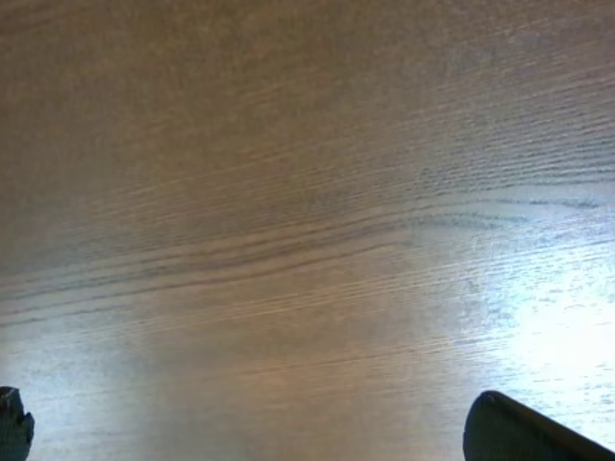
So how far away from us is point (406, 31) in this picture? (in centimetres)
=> 24.0cm
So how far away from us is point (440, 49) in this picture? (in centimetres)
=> 24.3cm
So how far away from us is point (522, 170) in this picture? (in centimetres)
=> 26.5cm
